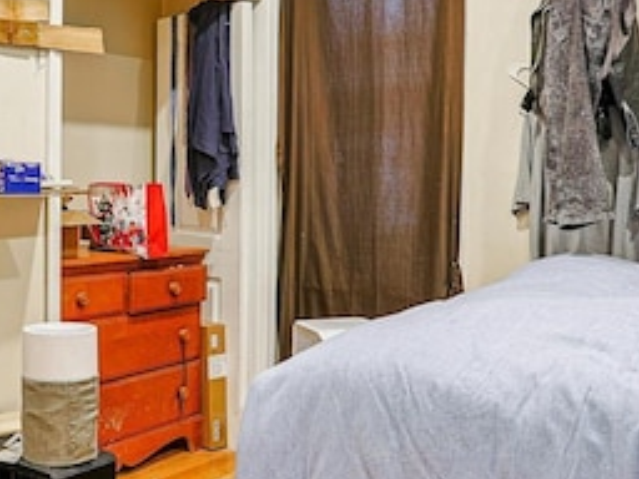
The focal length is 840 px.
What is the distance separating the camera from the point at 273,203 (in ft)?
12.2

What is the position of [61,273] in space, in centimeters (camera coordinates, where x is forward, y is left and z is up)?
(290, 92, -12)

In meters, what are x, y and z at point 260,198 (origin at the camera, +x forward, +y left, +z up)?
(3.72, 0.27, 0.19)

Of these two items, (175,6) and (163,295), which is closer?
(163,295)

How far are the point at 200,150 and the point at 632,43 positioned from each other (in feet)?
5.94

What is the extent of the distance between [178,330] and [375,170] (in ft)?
3.52

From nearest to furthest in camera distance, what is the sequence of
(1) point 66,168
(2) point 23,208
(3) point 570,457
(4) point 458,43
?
(3) point 570,457 → (2) point 23,208 → (4) point 458,43 → (1) point 66,168

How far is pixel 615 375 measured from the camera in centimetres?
139

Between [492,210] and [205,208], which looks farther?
[205,208]

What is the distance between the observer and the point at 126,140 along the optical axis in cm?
414

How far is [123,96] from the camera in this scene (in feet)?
13.5

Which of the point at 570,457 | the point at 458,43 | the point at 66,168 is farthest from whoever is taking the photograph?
the point at 66,168

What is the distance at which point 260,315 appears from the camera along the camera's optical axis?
3.75m

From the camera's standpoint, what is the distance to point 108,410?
3249mm

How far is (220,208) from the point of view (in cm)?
382

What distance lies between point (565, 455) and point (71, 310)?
7.09 feet

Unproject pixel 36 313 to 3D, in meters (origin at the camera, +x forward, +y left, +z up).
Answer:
(2.66, 0.92, -0.24)

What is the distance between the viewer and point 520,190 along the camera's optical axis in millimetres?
3134

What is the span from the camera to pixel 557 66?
9.37 feet

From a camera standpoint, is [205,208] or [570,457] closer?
[570,457]

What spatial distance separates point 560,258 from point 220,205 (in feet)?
5.55

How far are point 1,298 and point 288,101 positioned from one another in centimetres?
159

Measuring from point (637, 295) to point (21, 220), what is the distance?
1784 millimetres
